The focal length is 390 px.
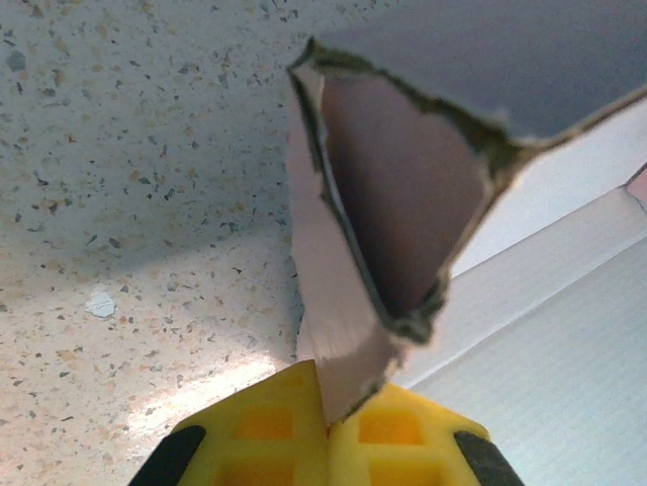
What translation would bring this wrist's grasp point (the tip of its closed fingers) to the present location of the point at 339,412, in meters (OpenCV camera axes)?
(0.001, -0.004, -0.024)

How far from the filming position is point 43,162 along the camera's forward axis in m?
0.111

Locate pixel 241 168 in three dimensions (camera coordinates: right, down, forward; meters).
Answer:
(-0.028, -0.025, 0.132)

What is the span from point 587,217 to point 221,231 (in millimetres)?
178

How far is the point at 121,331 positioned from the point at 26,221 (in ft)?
0.140

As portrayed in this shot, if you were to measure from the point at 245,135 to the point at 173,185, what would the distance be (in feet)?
0.093

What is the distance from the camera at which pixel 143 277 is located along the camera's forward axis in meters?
0.126

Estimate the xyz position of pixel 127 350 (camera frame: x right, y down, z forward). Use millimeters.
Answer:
(-64, 35, 128)

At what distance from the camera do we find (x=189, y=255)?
0.427ft

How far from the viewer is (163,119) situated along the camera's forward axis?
0.394ft

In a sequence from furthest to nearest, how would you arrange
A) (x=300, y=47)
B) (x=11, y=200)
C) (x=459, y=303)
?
(x=459, y=303), (x=300, y=47), (x=11, y=200)

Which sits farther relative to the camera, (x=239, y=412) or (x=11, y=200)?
(x=11, y=200)

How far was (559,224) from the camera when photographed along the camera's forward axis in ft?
0.623

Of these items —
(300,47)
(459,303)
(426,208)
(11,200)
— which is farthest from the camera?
(459,303)

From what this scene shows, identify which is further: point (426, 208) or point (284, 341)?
point (284, 341)

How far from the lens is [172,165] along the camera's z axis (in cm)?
12.4

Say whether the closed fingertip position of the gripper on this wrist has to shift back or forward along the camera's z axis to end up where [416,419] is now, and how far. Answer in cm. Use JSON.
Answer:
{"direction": "back", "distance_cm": 2.6}

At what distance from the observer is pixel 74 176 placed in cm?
11.4

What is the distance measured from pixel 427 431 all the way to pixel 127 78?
120 millimetres

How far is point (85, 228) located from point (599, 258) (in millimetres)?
229

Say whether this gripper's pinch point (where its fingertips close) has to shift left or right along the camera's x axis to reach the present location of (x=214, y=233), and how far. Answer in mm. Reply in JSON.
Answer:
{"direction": "left", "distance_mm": 38}

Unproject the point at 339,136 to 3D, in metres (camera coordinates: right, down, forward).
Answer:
(0.003, -0.017, 0.063)

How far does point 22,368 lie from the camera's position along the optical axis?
0.384ft

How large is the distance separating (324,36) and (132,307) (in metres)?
0.110

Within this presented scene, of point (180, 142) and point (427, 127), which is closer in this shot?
point (427, 127)

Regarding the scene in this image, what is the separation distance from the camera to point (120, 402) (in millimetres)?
129

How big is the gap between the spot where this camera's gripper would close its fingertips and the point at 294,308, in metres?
0.057
